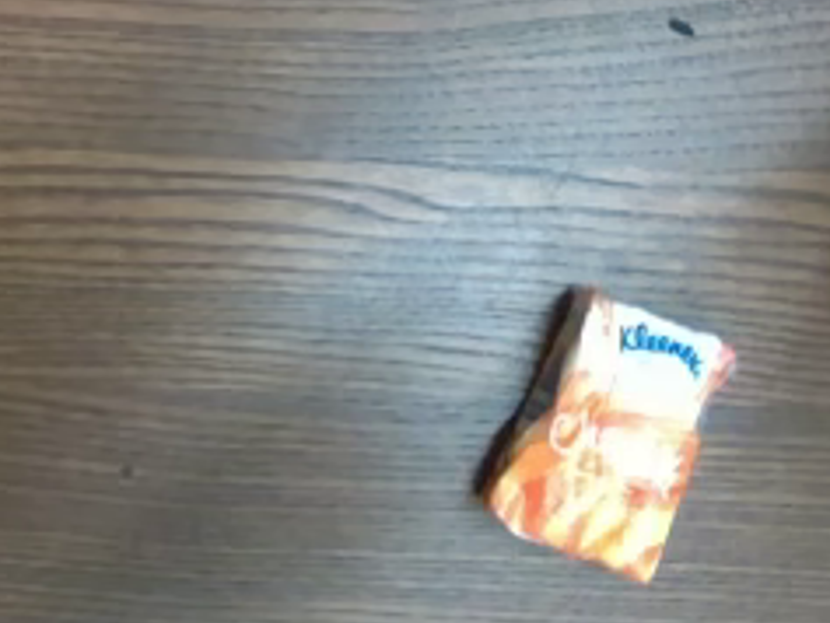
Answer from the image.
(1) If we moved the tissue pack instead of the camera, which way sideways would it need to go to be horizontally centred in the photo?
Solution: Left
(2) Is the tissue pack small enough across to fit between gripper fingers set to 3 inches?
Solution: Yes
